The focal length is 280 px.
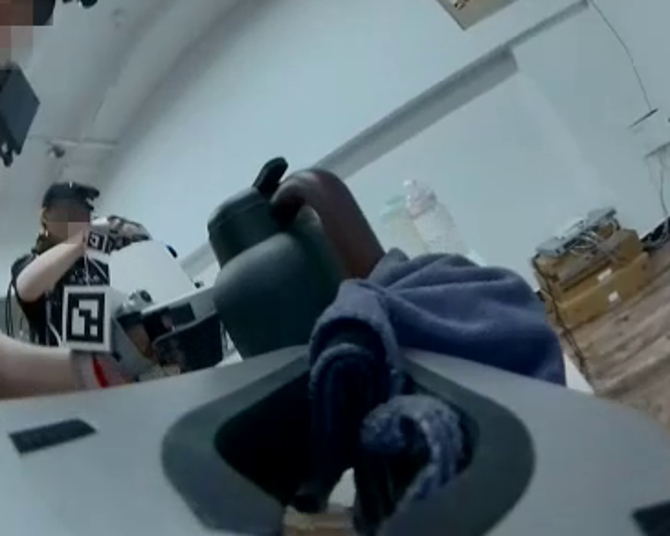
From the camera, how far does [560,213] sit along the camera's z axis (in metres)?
1.34

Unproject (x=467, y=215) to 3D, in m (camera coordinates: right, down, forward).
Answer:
(0.799, -0.296, 1.544)

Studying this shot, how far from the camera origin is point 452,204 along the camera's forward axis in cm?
155.9

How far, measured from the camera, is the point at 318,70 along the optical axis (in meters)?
1.52

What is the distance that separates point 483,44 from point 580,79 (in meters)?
0.64

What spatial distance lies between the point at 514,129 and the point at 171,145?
8.873 feet

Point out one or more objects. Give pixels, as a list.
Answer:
- kettle [276,270]
- cloth [435,316]

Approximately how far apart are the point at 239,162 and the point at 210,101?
2.083 feet

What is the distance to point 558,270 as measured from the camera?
1162 mm

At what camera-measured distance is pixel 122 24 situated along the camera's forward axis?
1.36 metres

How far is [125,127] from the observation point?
2.34 m

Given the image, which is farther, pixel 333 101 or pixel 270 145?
pixel 270 145

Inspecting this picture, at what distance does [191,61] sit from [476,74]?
235.1 cm

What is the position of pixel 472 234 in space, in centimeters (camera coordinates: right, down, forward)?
(83.1, -18.4, 155.4)

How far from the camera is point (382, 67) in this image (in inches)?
54.14

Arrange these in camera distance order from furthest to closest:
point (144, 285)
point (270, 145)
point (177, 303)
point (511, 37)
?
1. point (270, 145)
2. point (511, 37)
3. point (144, 285)
4. point (177, 303)

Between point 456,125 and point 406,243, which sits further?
point 456,125

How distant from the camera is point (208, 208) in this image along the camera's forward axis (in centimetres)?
209.3
